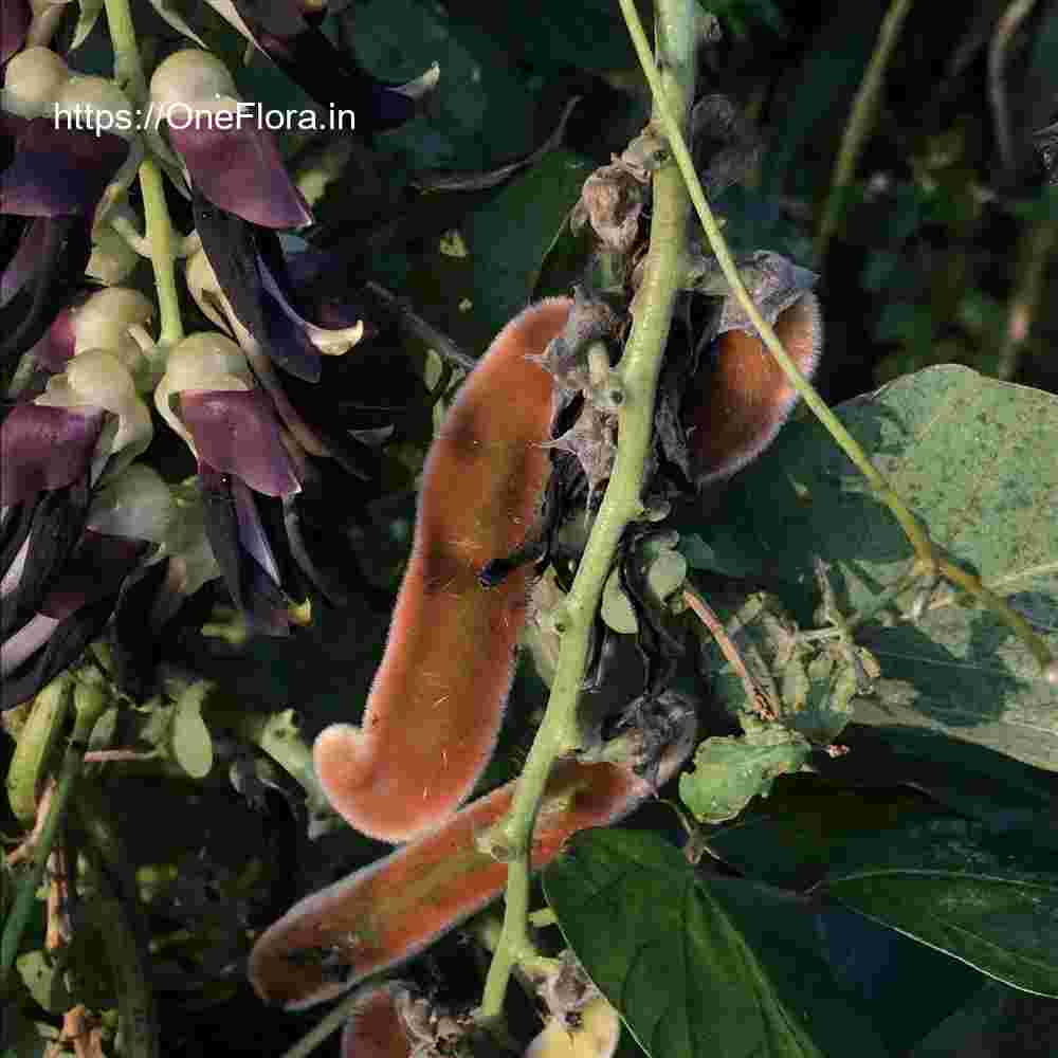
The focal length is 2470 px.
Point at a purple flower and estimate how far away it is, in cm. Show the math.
Location: (235, 471)
Opposite edges: (201, 333), (277, 634)
Apparent size = √((277 − 201)² + (634 − 333)²) = 310 px
True size ≈ 3.9 cm
Depth = focal length × true size ÷ apparent size = 2470 × 3.9 ÷ 310 = 31.1 cm
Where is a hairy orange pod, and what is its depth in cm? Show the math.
Location: (450, 602)
Opposite edges: (386, 839), (543, 302)
Apparent size = √((543 − 386)² + (839 − 302)²) = 559 px
True size ≈ 7.9 cm
Depth = focal length × true size ÷ apparent size = 2470 × 7.9 ÷ 559 = 34.9 cm
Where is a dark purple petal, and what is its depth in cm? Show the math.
Location: (237, 559)
Opposite edges: (199, 466), (273, 635)
Apparent size = √((273 − 199)² + (635 − 466)²) = 184 px
True size ≈ 2.4 cm
Depth = focal length × true size ÷ apparent size = 2470 × 2.4 ÷ 184 = 32.2 cm
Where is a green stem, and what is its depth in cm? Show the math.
Location: (161, 253)
Opposite edges: (148, 158), (163, 367)
Apparent size = √((163 − 148)² + (367 − 158)²) = 210 px
True size ≈ 2.7 cm
Depth = focal length × true size ÷ apparent size = 2470 × 2.7 ÷ 210 = 31.8 cm
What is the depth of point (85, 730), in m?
0.386
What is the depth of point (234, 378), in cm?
31.2
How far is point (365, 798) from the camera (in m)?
0.357
